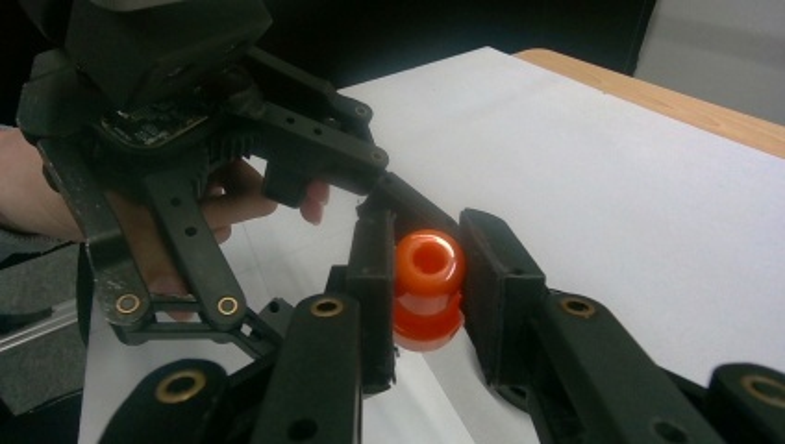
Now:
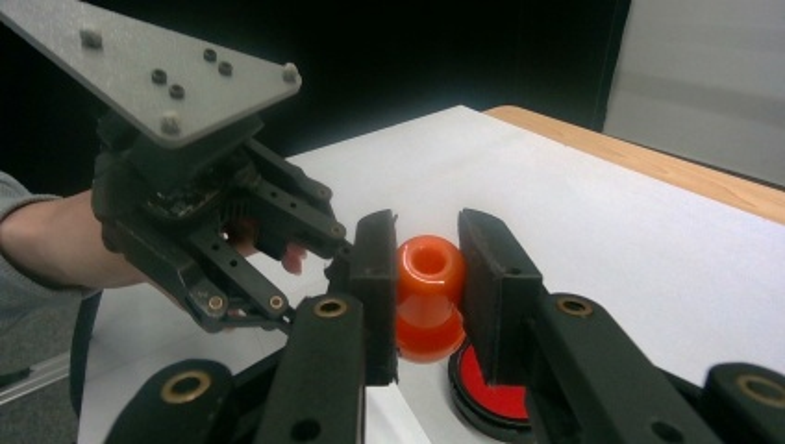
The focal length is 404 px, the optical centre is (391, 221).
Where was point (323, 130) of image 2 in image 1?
[336, 72]
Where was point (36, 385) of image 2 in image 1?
[58, 324]
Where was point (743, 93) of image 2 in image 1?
out of view
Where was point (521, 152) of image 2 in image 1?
[555, 99]
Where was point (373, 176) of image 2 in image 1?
[392, 123]
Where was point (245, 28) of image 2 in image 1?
out of view
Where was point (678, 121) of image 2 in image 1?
[717, 70]
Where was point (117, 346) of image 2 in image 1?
hidden
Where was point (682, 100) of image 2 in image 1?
[724, 47]
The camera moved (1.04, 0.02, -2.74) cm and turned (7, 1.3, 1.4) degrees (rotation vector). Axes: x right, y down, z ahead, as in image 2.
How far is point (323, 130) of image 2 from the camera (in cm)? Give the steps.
In image 1: (336, 72)
Lens distortion: small
Without the rotation = (336, 72) rotated by (-7, -1.3, -1.4) degrees = (326, 127)
Parallax in x = 326 - 323 = 3 px, too small to triangulate
Depth ≈ 69.5 cm
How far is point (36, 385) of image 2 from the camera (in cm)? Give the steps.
In image 1: (58, 324)
Lens distortion: small
Without the rotation = (58, 324) rotated by (-7, -1.3, -1.4) degrees = (31, 390)
Parallax in x = 31 - 36 = -5 px, too small to triangulate
Depth ≈ 106.4 cm
